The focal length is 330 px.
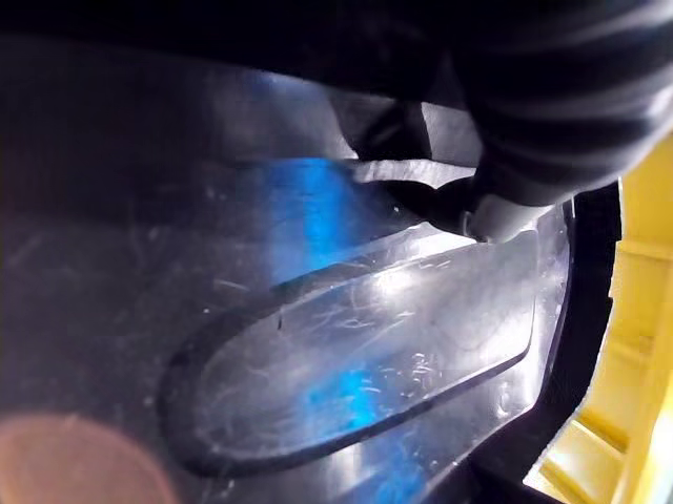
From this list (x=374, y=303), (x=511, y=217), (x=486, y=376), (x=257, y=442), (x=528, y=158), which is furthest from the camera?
(x=486, y=376)

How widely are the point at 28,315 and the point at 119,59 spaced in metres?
0.062

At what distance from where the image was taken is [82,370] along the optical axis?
8.3 cm

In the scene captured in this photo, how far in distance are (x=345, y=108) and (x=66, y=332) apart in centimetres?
9.5

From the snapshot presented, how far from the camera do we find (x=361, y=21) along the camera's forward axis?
7.5 centimetres

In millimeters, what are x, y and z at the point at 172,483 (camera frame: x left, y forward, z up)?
(51, 98, -63)

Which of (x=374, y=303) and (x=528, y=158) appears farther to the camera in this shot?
(x=374, y=303)

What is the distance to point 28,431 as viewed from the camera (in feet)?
0.246

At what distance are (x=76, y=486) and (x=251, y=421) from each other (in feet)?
0.154

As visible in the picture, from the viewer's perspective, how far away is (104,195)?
3.21 inches

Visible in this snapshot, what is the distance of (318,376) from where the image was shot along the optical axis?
0.411ft

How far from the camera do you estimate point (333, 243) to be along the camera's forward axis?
118 mm

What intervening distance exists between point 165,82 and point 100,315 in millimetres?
61

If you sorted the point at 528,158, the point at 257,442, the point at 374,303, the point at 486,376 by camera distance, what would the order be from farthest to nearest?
the point at 486,376
the point at 374,303
the point at 257,442
the point at 528,158

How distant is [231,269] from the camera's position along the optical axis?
10.4cm

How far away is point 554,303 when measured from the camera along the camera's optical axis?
229mm

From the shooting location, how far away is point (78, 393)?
0.272 feet

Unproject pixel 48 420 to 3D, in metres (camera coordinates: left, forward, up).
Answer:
(0.070, 0.078, -0.036)

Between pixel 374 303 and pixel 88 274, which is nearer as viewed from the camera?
pixel 88 274

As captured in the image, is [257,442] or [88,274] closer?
[88,274]

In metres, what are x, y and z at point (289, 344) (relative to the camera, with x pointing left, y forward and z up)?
(0.019, 0.117, -0.027)

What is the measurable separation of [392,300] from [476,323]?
6.7cm

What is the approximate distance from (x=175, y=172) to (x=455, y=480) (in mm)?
180
